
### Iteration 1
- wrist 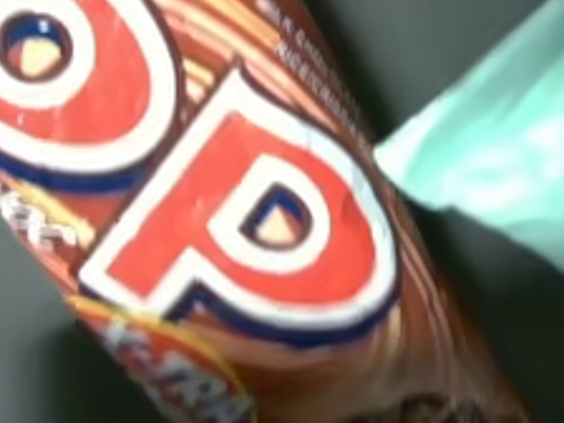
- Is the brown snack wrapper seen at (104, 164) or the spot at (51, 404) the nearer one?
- The brown snack wrapper seen at (104, 164).
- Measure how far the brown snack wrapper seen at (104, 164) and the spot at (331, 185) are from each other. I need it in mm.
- Approximately 26 mm.
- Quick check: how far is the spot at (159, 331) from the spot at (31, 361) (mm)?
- Approximately 28 mm.

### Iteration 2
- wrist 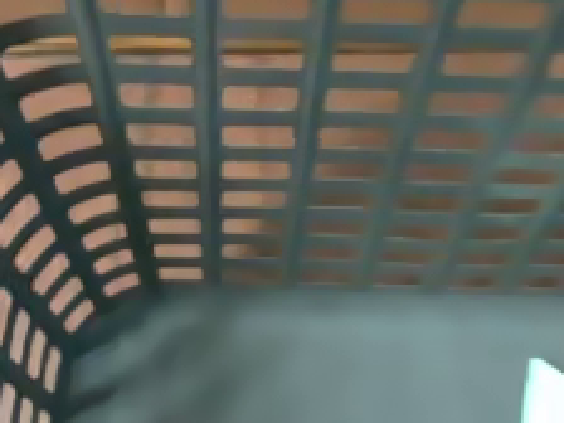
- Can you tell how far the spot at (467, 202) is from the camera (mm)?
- Approximately 340 mm.
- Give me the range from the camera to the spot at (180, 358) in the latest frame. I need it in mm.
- Approximately 403 mm.

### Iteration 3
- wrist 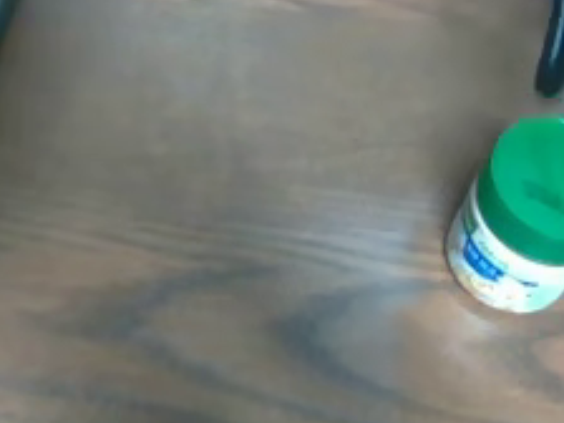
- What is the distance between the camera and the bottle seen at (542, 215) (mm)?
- Approximately 345 mm.
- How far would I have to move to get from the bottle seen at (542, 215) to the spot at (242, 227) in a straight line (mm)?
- Approximately 158 mm.
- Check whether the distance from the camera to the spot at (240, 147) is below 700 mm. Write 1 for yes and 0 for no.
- 1

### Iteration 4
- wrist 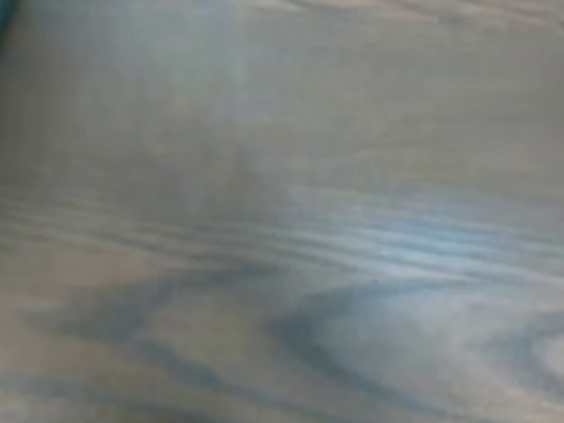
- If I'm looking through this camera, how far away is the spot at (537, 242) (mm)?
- Approximately 446 mm.
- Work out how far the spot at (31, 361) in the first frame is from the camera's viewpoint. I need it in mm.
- Approximately 118 mm.
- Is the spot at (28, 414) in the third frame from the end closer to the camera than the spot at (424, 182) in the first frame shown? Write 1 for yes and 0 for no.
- 0
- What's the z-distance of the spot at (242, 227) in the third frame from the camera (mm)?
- Approximately 433 mm.
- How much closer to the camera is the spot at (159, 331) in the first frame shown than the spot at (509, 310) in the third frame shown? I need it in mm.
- 321 mm.
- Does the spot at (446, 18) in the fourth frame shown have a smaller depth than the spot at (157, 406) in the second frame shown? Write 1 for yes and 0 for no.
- 0
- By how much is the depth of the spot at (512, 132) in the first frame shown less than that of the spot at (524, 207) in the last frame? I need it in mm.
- 360 mm.
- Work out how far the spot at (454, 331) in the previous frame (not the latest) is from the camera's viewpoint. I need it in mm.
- Approximately 417 mm.
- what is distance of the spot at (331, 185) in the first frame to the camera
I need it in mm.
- Approximately 96 mm.
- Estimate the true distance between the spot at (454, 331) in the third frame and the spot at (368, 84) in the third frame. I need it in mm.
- Approximately 158 mm.
